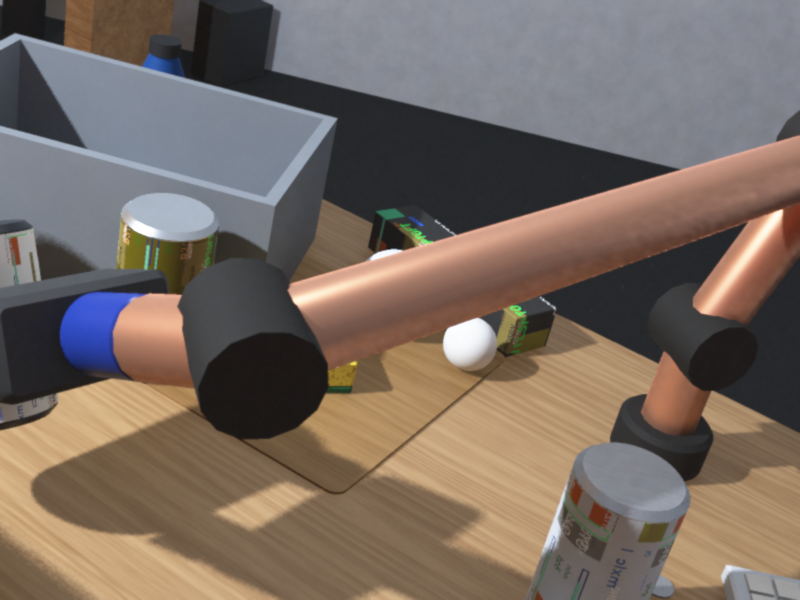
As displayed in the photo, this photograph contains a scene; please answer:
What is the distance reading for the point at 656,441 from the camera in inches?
32.14

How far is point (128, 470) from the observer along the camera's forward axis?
28.49 inches

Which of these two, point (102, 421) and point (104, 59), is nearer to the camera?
point (102, 421)

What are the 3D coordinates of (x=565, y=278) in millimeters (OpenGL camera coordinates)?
(85, 11, -577)

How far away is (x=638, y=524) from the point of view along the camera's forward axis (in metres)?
0.595

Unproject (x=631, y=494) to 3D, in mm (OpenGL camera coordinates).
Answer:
(124, -104, -605)

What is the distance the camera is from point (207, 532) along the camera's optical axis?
27.16 inches

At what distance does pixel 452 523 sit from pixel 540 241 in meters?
0.256

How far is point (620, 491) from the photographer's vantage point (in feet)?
1.987

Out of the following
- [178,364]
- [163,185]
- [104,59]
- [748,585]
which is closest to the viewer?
[178,364]

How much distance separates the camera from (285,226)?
0.880m

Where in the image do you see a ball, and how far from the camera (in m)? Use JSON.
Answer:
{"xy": [470, 345], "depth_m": 0.878}

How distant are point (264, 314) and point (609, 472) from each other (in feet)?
0.825

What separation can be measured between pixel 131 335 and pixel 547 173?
10.348 feet

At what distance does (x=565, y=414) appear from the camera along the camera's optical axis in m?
0.884

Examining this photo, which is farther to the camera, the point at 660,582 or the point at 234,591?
the point at 660,582

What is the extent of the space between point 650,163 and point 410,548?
3303mm

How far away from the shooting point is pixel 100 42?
119.79 inches
